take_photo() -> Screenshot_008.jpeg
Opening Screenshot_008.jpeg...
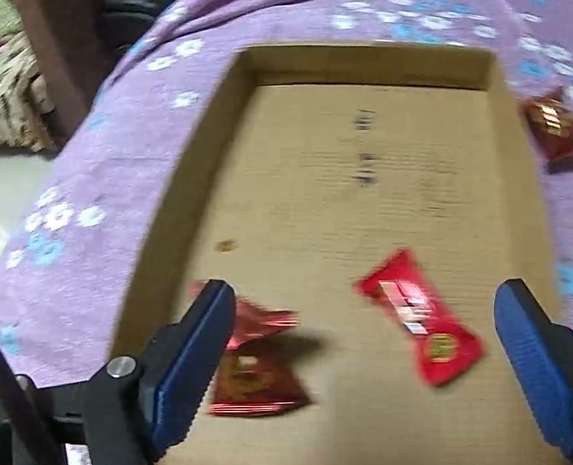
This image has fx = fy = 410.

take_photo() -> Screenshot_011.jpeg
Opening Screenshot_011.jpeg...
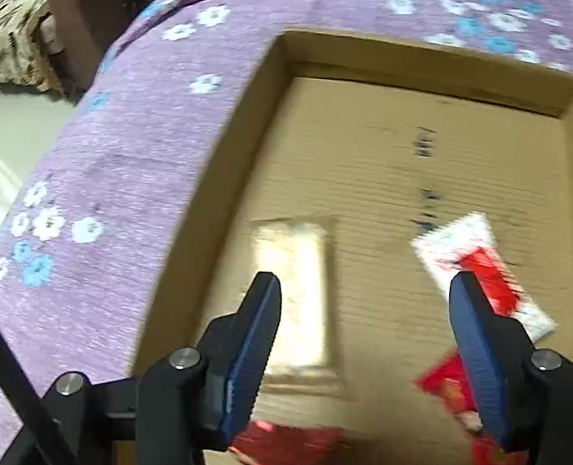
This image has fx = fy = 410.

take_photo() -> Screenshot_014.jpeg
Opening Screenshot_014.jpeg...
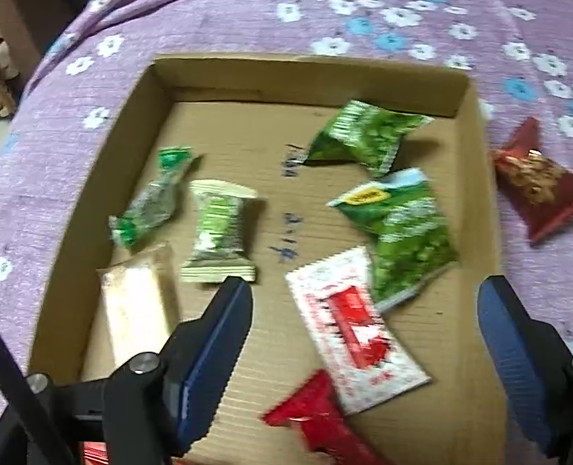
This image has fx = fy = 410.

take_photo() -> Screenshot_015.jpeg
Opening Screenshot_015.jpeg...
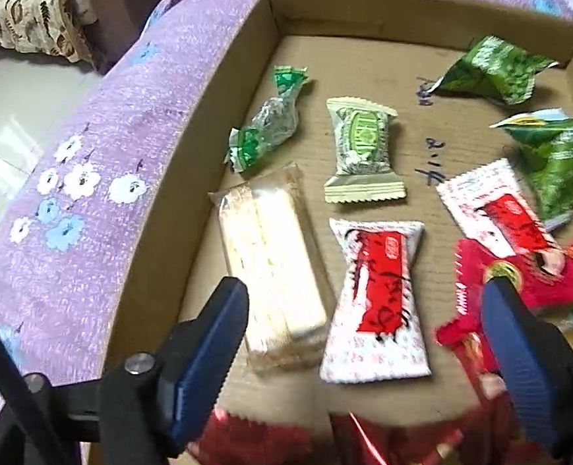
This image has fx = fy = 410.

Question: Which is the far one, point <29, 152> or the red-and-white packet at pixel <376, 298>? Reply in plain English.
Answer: I'd go with point <29, 152>.

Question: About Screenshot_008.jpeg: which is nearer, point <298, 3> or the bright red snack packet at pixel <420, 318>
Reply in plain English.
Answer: The bright red snack packet at pixel <420, 318>, by the look of it.

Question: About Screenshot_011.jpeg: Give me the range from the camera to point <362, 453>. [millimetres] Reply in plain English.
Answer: About 159 millimetres.

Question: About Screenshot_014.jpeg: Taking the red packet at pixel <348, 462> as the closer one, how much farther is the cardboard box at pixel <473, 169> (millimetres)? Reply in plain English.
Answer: Roughly 43 millimetres.

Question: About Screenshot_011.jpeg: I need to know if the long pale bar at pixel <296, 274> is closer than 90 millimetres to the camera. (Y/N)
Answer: N

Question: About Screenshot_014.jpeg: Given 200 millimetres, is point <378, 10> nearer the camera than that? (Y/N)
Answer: N

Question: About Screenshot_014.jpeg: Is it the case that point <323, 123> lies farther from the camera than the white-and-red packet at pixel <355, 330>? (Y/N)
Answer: Y

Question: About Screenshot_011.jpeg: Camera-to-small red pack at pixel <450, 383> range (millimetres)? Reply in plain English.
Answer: Estimated at 148 millimetres.

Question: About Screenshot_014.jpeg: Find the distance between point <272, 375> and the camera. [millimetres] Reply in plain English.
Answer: It's about 179 millimetres away.

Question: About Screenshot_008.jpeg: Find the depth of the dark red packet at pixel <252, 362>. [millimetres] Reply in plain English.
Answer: That's 174 millimetres.

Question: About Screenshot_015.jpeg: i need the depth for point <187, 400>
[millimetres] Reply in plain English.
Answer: It's roughly 76 millimetres from the lens.

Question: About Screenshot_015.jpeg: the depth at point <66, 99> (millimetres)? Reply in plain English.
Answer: The camera is 1408 millimetres from point <66, 99>.

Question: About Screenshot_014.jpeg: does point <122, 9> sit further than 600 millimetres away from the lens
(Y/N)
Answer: N

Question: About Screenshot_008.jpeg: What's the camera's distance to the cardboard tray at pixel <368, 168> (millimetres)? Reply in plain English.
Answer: About 251 millimetres.

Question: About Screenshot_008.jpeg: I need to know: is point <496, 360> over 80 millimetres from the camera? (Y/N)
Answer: Y

